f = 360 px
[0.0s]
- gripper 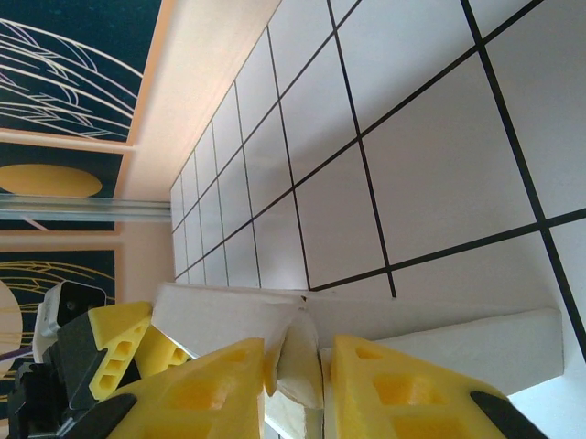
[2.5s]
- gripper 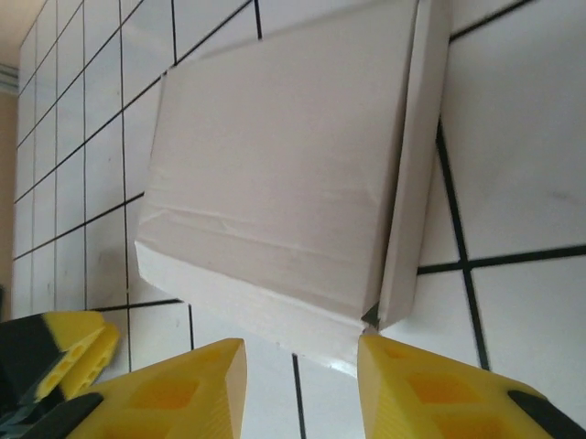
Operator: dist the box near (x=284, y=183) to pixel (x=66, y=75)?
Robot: 48.2 cm
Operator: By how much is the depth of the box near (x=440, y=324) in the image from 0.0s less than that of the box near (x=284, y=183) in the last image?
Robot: 5.5 cm
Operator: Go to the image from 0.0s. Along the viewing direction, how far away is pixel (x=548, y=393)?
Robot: 16.0 cm
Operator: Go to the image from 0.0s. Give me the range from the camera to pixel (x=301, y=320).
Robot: 9.6 cm
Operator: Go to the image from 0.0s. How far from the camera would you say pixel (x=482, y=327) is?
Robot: 12.7 cm
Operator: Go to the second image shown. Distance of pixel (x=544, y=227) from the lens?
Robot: 13.4 cm
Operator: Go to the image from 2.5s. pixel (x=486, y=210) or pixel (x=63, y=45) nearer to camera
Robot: Pixel (x=486, y=210)
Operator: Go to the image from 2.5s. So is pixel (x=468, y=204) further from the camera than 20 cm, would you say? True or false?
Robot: False
